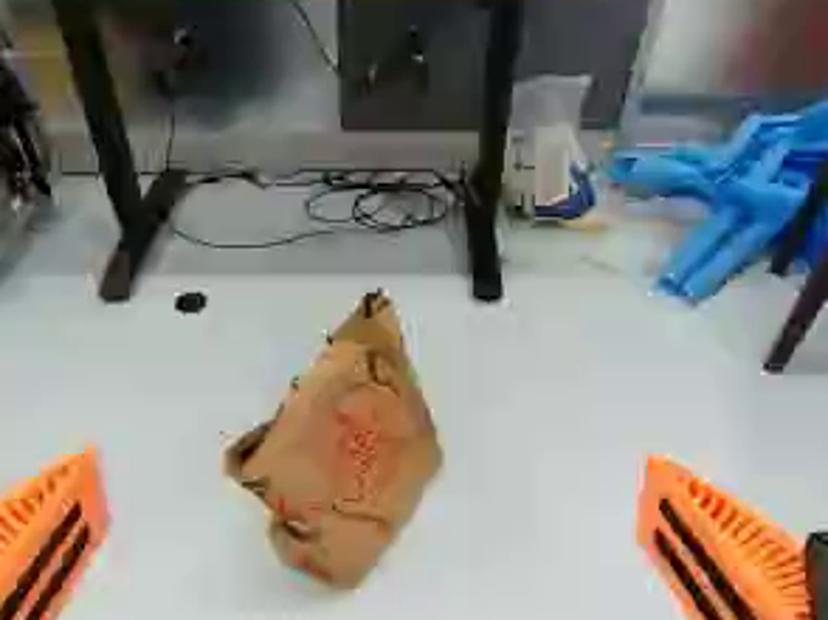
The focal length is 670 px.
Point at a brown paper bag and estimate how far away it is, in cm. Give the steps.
Pixel: (345, 457)
Opposite edges: (271, 541), (415, 379)
Apparent size = √((415 - 271)² + (541 - 379)²) = 217 px
Real size ≈ 33.8 cm
Distance from the camera = focal length × real size / apparent size = 670 × 33.8 / 217 = 104.4 cm
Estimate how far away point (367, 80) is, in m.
1.872
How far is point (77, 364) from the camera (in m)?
1.413
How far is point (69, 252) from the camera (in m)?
1.710
